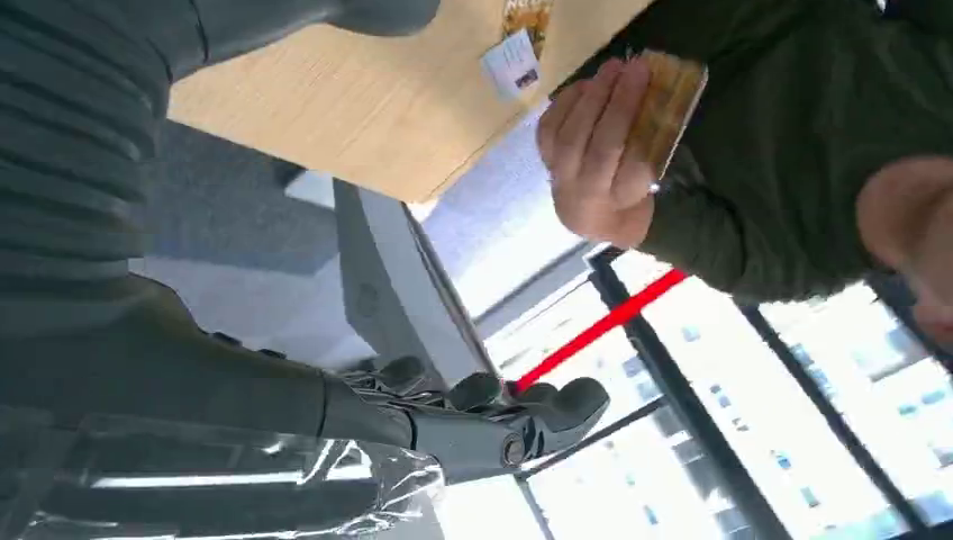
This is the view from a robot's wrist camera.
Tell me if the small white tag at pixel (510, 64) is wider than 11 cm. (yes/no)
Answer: no
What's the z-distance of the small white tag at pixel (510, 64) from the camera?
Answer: I'd estimate 493 mm.
